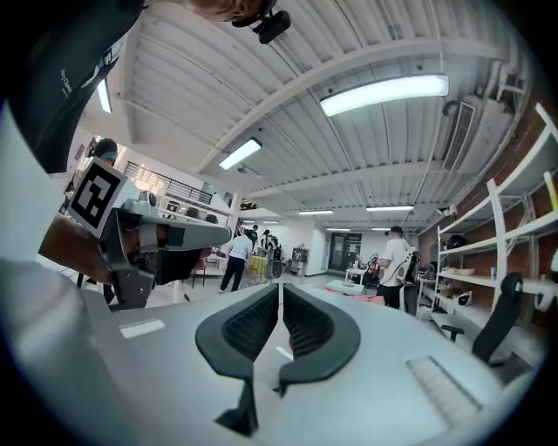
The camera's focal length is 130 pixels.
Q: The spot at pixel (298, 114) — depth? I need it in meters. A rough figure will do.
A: 1.5 meters or so.
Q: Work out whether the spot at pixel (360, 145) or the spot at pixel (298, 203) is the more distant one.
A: My answer is the spot at pixel (298, 203).
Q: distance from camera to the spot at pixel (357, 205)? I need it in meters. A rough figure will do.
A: Approximately 4.1 meters.
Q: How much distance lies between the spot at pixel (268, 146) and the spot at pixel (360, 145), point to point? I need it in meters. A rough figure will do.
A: I get 1.6 meters.
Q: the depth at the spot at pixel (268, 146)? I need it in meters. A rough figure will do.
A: It's 2.3 meters away.
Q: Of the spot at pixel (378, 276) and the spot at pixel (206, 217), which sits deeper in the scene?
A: The spot at pixel (378, 276) is the more distant one.
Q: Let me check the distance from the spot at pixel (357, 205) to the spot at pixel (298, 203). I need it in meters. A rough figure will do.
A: I get 2.1 meters.
